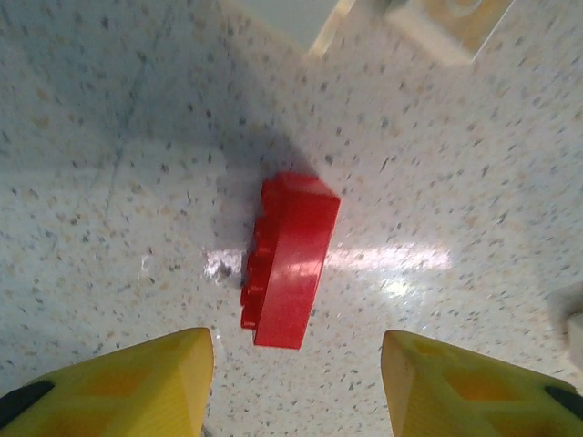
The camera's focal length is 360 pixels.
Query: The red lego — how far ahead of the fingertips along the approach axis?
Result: Approx. 4.0 cm.
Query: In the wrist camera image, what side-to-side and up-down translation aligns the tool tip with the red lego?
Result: 0.2 cm to the left and 1.2 cm up.
